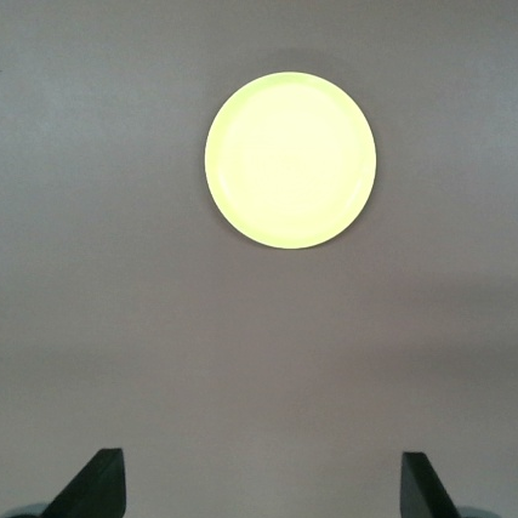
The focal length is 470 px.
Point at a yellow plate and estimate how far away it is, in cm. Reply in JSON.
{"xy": [289, 152], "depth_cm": 51.2}
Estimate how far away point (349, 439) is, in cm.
59.6
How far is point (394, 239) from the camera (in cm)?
54.1
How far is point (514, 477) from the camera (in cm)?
61.2
